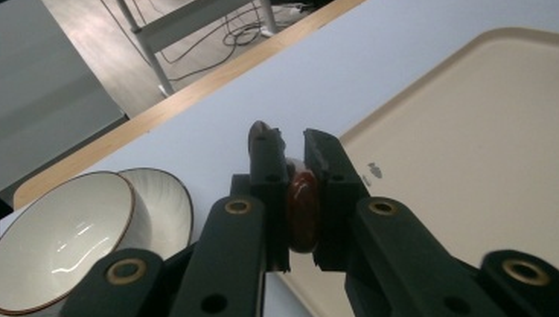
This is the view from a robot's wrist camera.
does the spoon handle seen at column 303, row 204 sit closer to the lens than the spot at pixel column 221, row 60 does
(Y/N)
Y.
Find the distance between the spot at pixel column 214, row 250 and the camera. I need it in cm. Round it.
6
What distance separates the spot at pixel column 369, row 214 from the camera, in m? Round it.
0.07
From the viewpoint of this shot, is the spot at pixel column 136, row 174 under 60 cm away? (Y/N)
Y.
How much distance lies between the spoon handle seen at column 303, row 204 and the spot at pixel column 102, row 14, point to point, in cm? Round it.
440
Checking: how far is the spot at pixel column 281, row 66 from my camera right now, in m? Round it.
0.48
